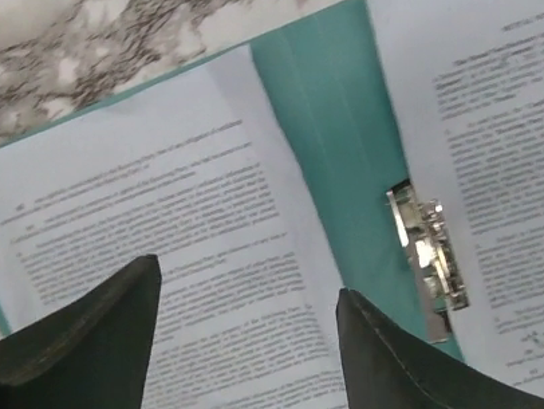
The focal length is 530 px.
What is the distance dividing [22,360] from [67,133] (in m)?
0.242

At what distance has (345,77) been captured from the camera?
299 mm

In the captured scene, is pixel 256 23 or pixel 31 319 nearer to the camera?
pixel 256 23

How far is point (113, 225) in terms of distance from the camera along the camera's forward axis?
0.317 meters

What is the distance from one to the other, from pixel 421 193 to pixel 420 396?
243mm

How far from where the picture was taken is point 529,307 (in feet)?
1.023

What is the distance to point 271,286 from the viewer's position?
319 millimetres

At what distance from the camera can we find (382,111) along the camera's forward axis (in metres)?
0.300

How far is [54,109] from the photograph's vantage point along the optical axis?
30.9 cm

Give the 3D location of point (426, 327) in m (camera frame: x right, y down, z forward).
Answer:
(0.095, 0.076, 0.318)

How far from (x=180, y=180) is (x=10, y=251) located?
0.118 m

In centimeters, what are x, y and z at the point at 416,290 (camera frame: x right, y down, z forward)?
(8.7, 5.2, 31.5)

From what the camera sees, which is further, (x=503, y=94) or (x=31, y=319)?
(x=31, y=319)

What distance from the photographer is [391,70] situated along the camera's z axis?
296mm

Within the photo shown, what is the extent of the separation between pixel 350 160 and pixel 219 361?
14.9 centimetres

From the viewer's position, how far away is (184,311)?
1.063 ft

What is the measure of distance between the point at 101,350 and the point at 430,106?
0.245 meters

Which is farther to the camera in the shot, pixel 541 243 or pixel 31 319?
pixel 31 319

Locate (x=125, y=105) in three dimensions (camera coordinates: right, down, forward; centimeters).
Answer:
(-8.4, -5.7, 30.4)

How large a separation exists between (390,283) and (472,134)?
98mm

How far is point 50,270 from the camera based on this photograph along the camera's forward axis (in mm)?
323
